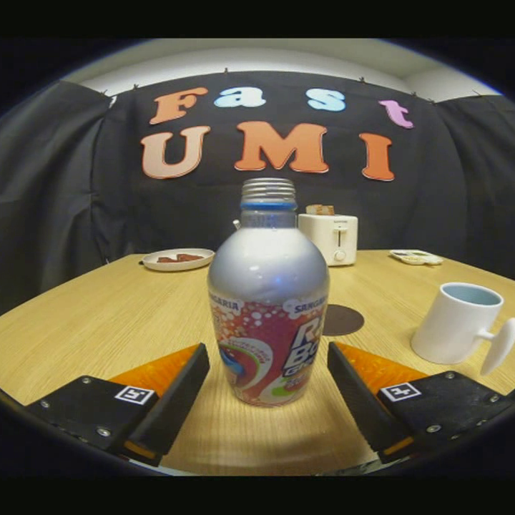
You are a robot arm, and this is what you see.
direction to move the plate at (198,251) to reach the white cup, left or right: right
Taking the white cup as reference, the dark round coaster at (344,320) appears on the left side in the photo.
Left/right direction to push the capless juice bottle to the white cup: right.
